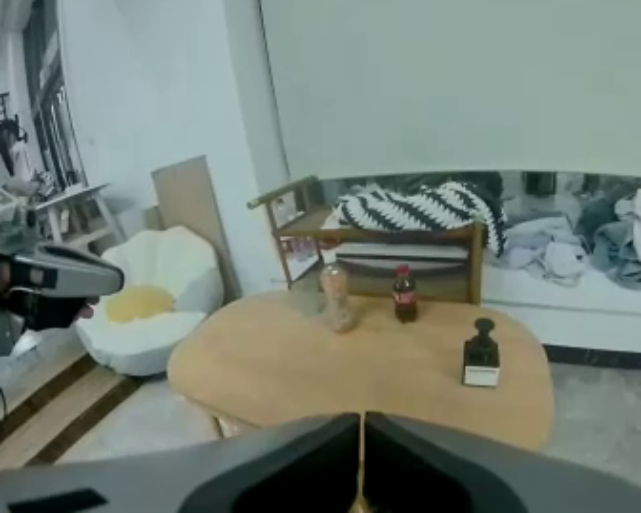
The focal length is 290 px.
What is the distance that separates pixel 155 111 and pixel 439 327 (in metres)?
1.907

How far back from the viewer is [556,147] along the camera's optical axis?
802 mm

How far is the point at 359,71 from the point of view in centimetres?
109.2

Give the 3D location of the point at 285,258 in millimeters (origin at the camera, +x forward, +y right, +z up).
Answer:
(1070, -130, -6)

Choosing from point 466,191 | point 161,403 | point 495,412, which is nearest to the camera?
point 495,412

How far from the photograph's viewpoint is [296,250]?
4.857 ft

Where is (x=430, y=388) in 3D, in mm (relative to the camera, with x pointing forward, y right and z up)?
(515, 214, -263)

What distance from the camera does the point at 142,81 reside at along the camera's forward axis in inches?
61.14

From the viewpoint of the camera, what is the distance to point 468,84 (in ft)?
2.926

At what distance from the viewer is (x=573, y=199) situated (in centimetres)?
99.7

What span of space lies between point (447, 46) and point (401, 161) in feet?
1.577

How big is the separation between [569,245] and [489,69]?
710mm

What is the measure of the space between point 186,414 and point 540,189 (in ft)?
6.192

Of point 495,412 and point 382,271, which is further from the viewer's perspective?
point 382,271

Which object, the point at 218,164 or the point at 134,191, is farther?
the point at 134,191

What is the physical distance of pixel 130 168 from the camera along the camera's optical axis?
200.2 centimetres

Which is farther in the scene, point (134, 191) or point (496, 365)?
point (134, 191)

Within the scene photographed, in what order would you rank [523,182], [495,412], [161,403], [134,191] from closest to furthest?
[495,412], [523,182], [161,403], [134,191]

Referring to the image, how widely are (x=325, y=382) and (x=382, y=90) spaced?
1.087m

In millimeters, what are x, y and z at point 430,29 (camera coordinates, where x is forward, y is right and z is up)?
(879, 373, 852)

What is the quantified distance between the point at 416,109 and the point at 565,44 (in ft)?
1.950

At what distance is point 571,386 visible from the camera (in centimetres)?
79.2

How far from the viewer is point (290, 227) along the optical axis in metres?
1.025
